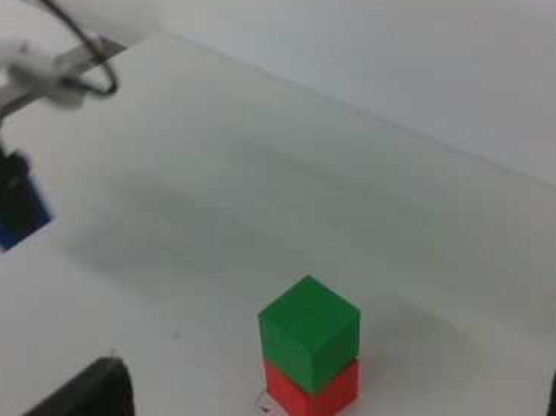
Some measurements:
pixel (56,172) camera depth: 73.2 cm
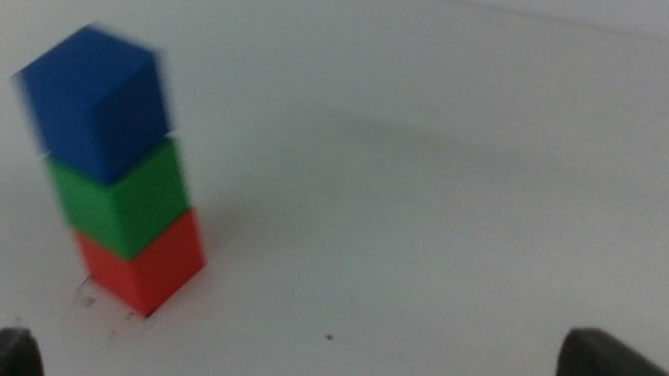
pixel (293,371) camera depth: 44.4 cm
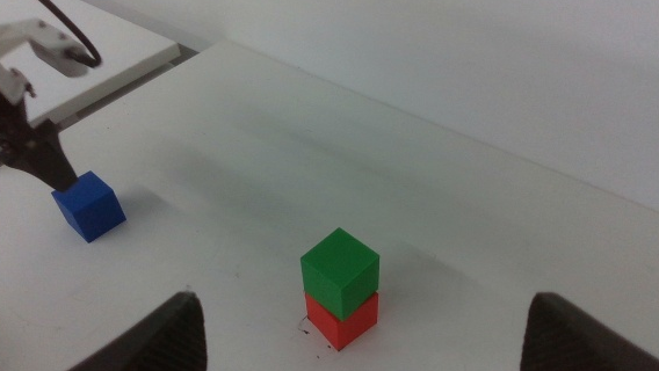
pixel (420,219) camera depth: 63.1 cm
